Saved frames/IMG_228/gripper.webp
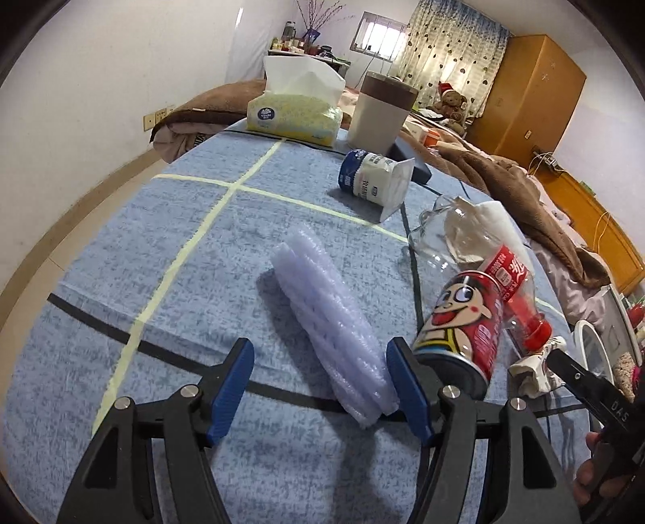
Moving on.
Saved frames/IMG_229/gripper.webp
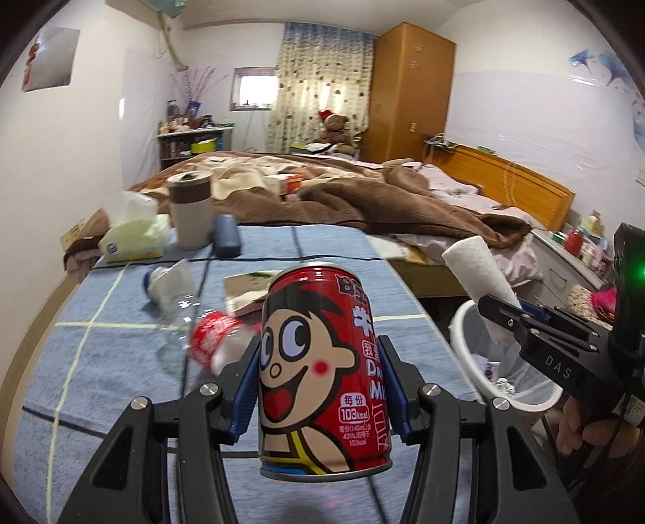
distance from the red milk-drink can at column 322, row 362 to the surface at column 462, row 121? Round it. 231 cm
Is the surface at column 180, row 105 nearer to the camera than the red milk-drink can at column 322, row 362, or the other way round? the red milk-drink can at column 322, row 362
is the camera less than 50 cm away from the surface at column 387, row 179 nope
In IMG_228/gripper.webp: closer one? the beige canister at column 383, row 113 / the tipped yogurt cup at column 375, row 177 the tipped yogurt cup
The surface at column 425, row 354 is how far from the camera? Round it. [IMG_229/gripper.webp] 28 cm
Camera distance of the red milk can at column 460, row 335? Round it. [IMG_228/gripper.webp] 11 cm
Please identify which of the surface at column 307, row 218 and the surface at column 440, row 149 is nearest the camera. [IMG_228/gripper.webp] the surface at column 307, row 218
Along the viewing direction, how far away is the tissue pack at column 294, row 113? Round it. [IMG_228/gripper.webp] 29 cm
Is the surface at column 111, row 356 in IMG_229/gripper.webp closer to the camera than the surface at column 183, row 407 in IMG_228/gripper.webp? nope
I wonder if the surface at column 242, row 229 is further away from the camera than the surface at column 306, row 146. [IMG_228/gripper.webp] nope
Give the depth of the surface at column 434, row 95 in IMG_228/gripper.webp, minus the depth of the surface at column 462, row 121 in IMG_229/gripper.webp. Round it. 28 cm
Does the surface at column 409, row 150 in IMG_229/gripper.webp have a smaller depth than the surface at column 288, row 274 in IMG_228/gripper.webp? nope
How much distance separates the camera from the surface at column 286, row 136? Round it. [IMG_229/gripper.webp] 230 cm
